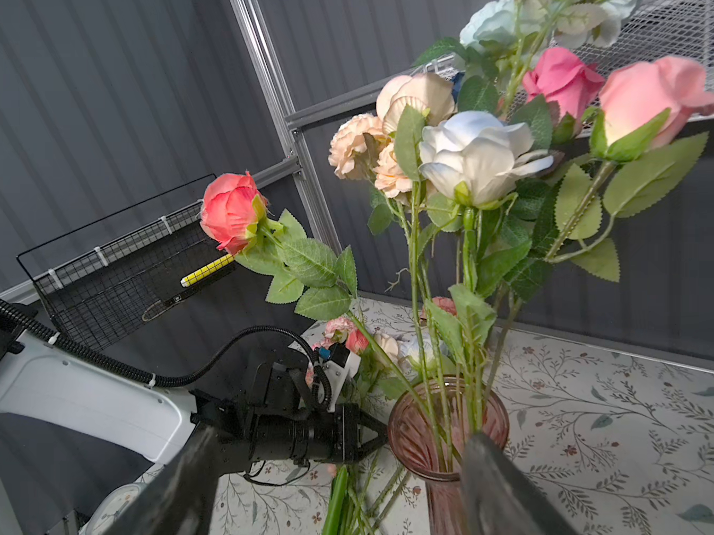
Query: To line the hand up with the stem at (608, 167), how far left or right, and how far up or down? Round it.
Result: Right 17 cm, up 3 cm
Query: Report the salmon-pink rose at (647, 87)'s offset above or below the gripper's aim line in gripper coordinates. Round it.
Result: Up 7 cm
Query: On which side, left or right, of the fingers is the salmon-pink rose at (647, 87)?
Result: Right
